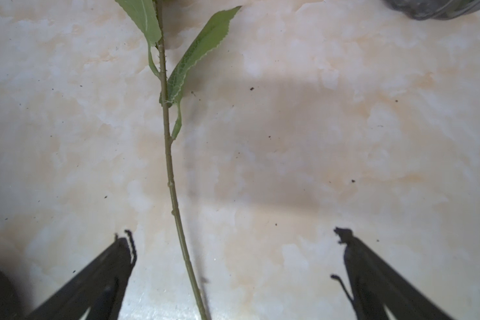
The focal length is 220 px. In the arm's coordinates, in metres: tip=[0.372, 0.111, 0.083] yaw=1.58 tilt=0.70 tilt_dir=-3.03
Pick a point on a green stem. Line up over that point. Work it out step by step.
Green stem: pixel (180, 230)
Going straight down, the gripper lands at: (245, 225)
Gap right in the image ≈ -0.048 m
Gap up in the image ≈ -0.004 m
Image right, in the arm's axes = (cos(yaw), sin(yaw)) = (cos(1.58), sin(1.58)) = (-0.009, 1.000)
Image up, in the arm's axes = (-sin(yaw), cos(yaw)) = (-1.000, -0.009)
Move = gap right × image right + gap up × image up = -0.048 × (-0.009, 1.000) + (-0.004) × (-1.000, -0.009) = (0.004, -0.048) m
New position = tip + move = (0.372, 0.111) + (0.004, -0.048) = (0.376, 0.063) m
Length of the move = √(0.004² + (-0.048)²) = 0.048 m
Already lined up (within 0.02 m)? 0.048 ≥ 0.02, so no
